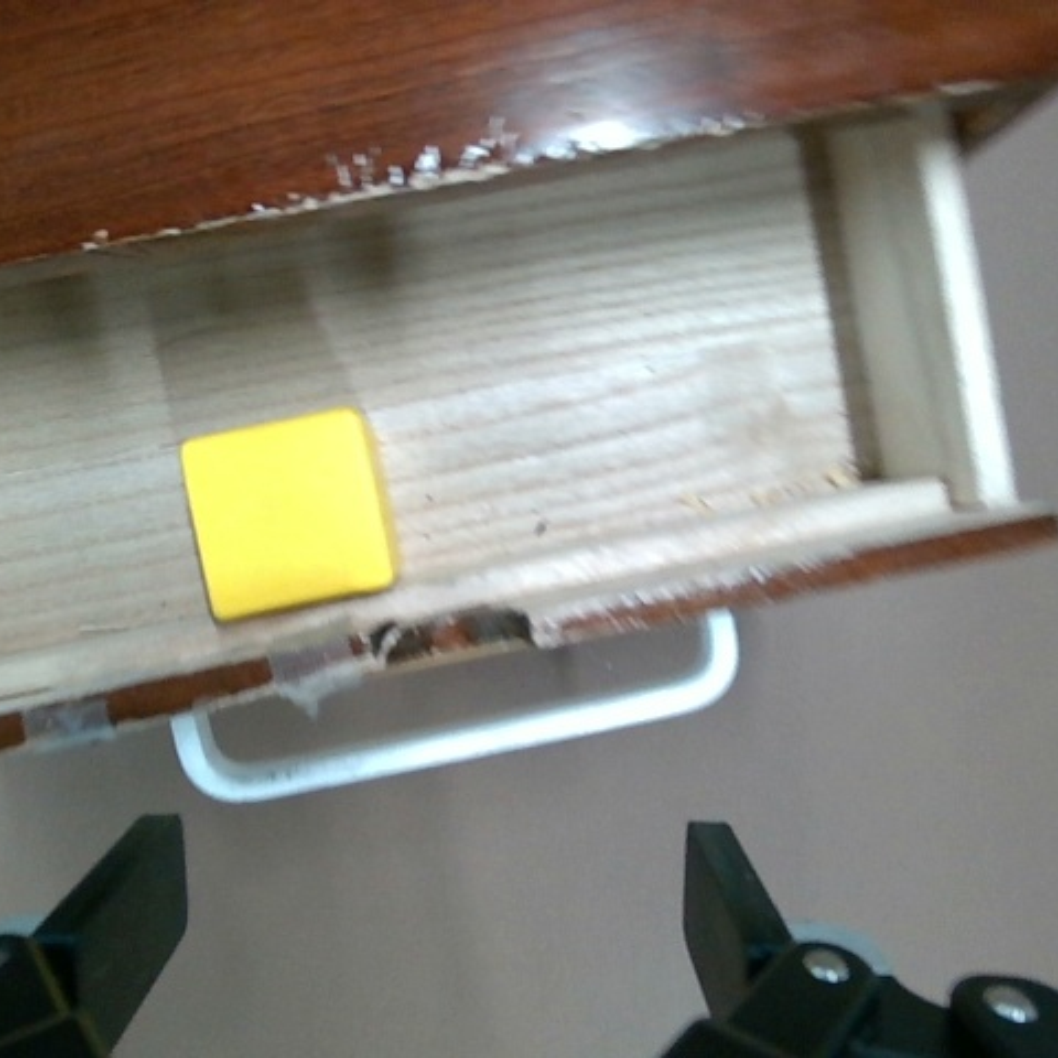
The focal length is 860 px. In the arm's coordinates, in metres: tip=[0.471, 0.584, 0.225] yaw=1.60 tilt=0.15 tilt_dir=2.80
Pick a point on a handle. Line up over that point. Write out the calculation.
Handle: pixel (450, 741)
Going straight down, the gripper lands at: (444, 744)
Gap right in the image ≈ 0.002 m
Gap up in the image ≈ 0.001 m
Image right, in the arm's axes = (cos(yaw), sin(yaw)) = (cos(1.60), sin(1.60)) = (-0.029, 1.000)
Image up, in the arm's axes = (-sin(yaw), cos(yaw)) = (-1.000, -0.029)
Move = gap right × image right + gap up × image up = 0.002 × (-0.029, 1.000) + 0.001 × (-1.000, -0.029) = (-0.001, 0.002) m
Goal = tip + move = (0.471, 0.584) + (-0.001, 0.002) = (0.470, 0.586) m
Distance to move = √((-0.001)² + 0.002²) = 0.002 m
Lined up already (within 0.02 m)? 0.002 < 0.02, so yes
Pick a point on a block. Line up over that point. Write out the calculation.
Block: pixel (289, 514)
Going straight down, the gripper lands at: (444, 744)
Gap right in the image ≈ -0.040 m
Gap up in the image ≈ 0.066 m
Image right, in the arm's axes = (cos(yaw), sin(yaw)) = (cos(1.60), sin(1.60)) = (-0.029, 1.000)
Image up, in the arm's axes = (-sin(yaw), cos(yaw)) = (-1.000, -0.029)
Move = gap right × image right + gap up × image up = -0.040 × (-0.029, 1.000) + 0.066 × (-1.000, -0.029) = (-0.065, -0.042) m
Goal = tip + move = (0.471, 0.584) + (-0.065, -0.042) = (0.406, 0.542) m
Distance to move = √((-0.065)² + (-0.042)²) = 0.077 m
Lined up already (within 0.02 m)? 0.077 ≥ 0.02, so no
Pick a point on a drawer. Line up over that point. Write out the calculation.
Drawer: pixel (563, 375)
Going straight down, the gripper lands at: (444, 744)
Gap right in the image ≈ 0.041 m
Gap up in the image ≈ 0.113 m
Image right, in the arm's axes = (cos(yaw), sin(yaw)) = (cos(1.60), sin(1.60)) = (-0.029, 1.000)
Image up, in the arm's axes = (-sin(yaw), cos(yaw)) = (-1.000, -0.029)
Move = gap right × image right + gap up × image up = 0.041 × (-0.029, 1.000) + 0.113 × (-1.000, -0.029) = (-0.114, 0.038) m
Goal = tip + move = (0.471, 0.584) + (-0.114, 0.038) = (0.357, 0.622) m
Distance to move = √((-0.114)² + 0.038²) = 0.120 m
Lined up already (within 0.02 m)? 0.120 ≥ 0.02, so no
